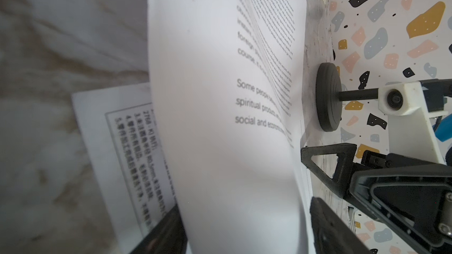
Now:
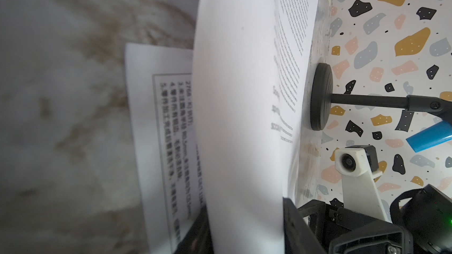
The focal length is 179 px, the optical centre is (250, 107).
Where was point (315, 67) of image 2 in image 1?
[316, 69]
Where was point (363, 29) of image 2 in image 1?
[367, 17]
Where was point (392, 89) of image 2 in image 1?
[412, 74]
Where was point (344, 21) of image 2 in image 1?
[347, 13]
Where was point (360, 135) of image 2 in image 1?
[384, 127]
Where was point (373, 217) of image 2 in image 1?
moved
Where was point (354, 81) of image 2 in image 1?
[368, 72]
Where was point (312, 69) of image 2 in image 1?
[312, 72]
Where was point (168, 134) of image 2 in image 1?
[131, 161]
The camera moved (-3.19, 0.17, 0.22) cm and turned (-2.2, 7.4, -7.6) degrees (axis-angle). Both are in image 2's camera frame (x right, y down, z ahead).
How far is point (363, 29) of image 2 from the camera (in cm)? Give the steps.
In image 1: (367, 17)
Lens distortion: small, but non-square pixels can throw off triangulation
Depth by eye ≈ 39.0 cm
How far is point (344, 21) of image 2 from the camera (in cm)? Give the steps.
In image 1: (347, 13)
Lens distortion: small, but non-square pixels can throw off triangulation
Depth by eye ≈ 40.0 cm
